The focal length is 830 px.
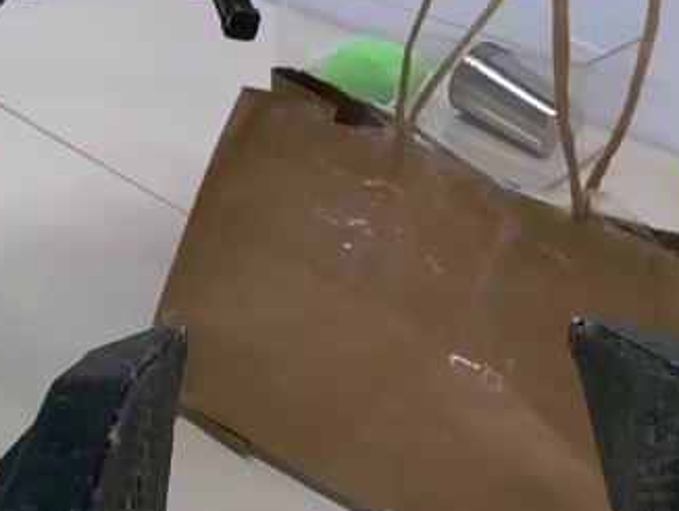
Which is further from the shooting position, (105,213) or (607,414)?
(105,213)

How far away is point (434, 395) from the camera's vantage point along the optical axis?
0.946 ft

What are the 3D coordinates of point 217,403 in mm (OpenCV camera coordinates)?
(-48, 58, 319)

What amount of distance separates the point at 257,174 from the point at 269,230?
0.022 metres

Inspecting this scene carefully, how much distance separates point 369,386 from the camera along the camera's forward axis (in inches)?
11.70

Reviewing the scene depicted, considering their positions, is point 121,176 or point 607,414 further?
point 121,176

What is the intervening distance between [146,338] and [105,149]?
1.466ft

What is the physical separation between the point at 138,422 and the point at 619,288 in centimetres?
21.4

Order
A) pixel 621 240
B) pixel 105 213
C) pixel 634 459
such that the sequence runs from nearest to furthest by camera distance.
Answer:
pixel 634 459
pixel 621 240
pixel 105 213

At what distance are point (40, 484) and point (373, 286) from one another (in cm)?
23.4

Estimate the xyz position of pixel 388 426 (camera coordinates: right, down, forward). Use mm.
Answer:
(17, 61, 295)

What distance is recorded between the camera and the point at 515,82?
24.25 inches

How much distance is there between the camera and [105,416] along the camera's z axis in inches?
2.79

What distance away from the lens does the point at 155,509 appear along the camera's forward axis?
0.082 m

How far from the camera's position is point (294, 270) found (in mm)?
306

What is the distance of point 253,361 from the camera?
1.023 feet

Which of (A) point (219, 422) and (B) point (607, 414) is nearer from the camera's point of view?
(B) point (607, 414)

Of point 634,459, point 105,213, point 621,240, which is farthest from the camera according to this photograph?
point 105,213

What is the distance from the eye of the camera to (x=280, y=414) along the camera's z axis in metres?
0.309

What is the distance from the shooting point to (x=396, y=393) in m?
0.294

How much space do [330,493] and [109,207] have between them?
8.70 inches

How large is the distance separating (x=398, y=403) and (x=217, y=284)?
0.083 m

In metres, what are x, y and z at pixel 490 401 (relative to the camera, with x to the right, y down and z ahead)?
(0.050, 0.049, 0.280)
